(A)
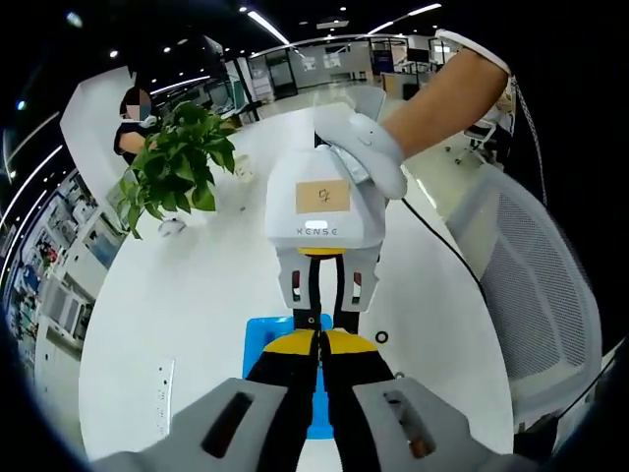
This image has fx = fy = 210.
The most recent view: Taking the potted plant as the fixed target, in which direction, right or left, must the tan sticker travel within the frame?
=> left
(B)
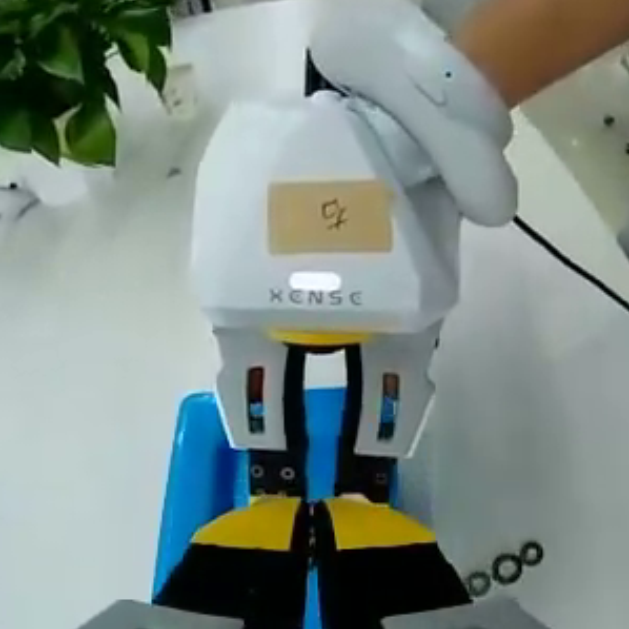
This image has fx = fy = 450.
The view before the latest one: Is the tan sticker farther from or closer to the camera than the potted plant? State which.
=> closer
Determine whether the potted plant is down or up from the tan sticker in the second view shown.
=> up
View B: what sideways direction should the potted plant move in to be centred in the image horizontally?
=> right
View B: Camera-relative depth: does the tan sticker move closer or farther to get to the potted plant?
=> farther
